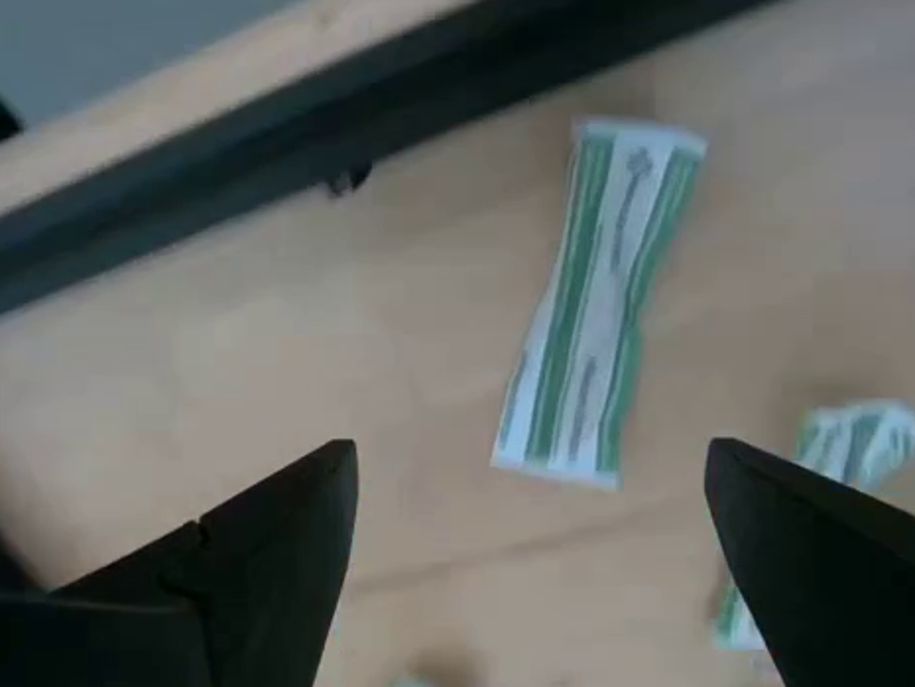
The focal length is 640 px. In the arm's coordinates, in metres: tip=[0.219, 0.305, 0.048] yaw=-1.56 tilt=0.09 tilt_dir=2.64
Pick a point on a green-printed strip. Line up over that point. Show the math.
Green-printed strip: at (595, 148)
Where the gripper would land: (523, 338)
Gap right in the picture ≈ 0.014 m
Gap up in the picture ≈ 0.046 m
Picture right, in the arm's axes = (cos(yaw), sin(yaw)) = (cos(-1.56), sin(-1.56)) = (0.011, -1.000)
Picture up, in the arm's axes = (-sin(yaw), cos(yaw)) = (1.000, 0.011)
Move = gap right · picture right + gap up · picture up = 0.014 · (0.011, -1.000) + 0.046 · (1.000, 0.011) = (0.046, -0.013) m
New position = tip + move = (0.219, 0.305) + (0.046, -0.013) = (0.265, 0.292) m
Length of the move = √(0.046² + (-0.013)²) = 0.048 m
Lined up already (within 0.02 m)? 0.048 ≥ 0.02, so no
